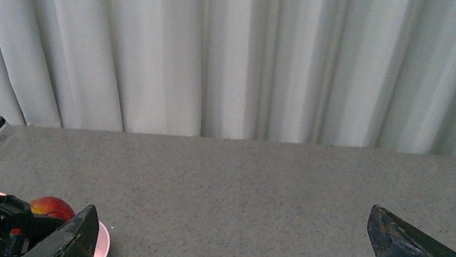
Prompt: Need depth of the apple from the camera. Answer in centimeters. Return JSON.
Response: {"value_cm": 38.6}

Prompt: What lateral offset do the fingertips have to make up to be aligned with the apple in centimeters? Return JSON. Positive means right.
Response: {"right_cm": -18.1}

